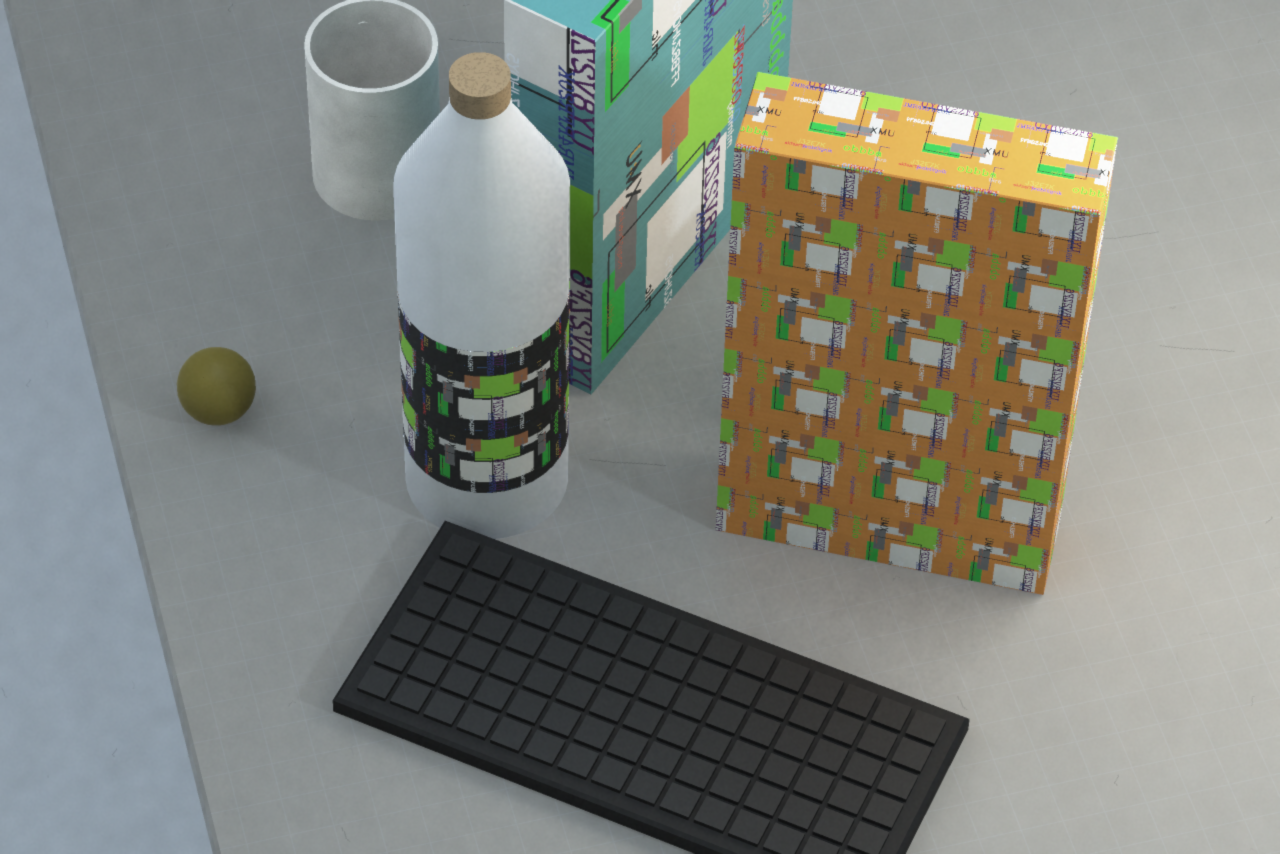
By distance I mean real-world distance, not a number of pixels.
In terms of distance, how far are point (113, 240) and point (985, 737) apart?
58.2 cm

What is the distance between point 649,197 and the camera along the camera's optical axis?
7.547ft

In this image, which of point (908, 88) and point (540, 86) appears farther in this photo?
point (908, 88)

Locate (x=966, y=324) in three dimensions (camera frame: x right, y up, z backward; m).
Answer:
(0.161, 0.051, -2.122)

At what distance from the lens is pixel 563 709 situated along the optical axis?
2201mm

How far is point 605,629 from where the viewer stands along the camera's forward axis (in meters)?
2.234

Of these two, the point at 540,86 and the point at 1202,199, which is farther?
the point at 1202,199

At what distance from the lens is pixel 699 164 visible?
2344 mm

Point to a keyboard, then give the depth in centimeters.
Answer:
(645, 709), 220.2 centimeters

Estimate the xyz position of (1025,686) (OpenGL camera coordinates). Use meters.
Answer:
(0.201, -0.135, -2.236)

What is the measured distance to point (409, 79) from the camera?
2.360 m

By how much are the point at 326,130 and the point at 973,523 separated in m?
0.437

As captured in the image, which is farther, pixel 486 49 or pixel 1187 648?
pixel 486 49

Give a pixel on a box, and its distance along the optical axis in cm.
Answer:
[906,328], 213.5 cm

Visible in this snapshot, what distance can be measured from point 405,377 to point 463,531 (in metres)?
0.098

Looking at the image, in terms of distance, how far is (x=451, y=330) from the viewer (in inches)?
85.13

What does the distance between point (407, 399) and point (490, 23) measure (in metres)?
0.371

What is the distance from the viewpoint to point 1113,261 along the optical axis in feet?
7.952

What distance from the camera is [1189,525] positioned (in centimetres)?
230.5
